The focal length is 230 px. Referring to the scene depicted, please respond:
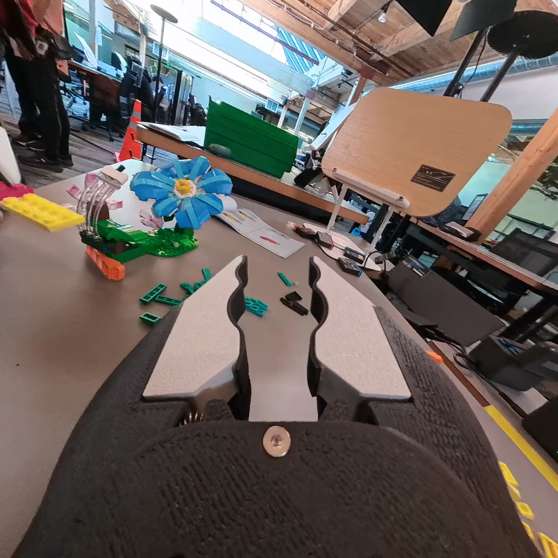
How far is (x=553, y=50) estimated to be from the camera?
135.5 cm

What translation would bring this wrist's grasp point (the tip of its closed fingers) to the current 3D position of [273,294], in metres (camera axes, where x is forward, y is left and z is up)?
(0.165, 0.007, -0.035)

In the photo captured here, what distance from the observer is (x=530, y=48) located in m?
1.40

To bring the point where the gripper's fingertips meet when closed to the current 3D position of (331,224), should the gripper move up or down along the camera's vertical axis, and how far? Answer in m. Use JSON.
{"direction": "up", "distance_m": 0.147}

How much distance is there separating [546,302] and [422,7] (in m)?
1.69

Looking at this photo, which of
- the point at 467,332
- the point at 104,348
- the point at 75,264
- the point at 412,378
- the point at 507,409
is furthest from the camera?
the point at 467,332

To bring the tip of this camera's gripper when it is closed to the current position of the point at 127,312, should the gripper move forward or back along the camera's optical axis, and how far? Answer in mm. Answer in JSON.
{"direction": "forward", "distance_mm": 53}

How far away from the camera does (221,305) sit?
9.4 cm

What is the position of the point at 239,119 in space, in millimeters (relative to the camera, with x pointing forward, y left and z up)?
(671, 112, 456)

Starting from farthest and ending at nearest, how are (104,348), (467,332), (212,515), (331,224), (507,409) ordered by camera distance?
(331,224) → (467,332) → (507,409) → (104,348) → (212,515)

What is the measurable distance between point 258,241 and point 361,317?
387 mm

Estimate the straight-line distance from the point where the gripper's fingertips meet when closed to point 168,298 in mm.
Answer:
141

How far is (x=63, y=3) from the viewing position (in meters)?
1.70

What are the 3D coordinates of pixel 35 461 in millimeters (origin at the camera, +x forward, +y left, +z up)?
(114, 118, -89)

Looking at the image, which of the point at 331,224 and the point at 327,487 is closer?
the point at 327,487

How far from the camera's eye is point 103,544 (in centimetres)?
3.8

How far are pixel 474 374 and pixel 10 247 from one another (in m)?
0.57

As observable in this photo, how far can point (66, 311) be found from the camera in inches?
7.32

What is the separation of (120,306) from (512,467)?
39.2 centimetres

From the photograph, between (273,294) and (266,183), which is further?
(266,183)

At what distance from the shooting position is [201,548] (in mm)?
38

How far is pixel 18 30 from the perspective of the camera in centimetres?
154.9

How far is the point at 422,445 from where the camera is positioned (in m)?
0.05

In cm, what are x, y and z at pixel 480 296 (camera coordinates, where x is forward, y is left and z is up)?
(189.6, -163.5, -14.2)

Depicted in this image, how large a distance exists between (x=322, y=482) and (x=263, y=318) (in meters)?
0.23

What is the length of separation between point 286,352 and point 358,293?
153 mm

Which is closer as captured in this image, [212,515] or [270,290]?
[212,515]
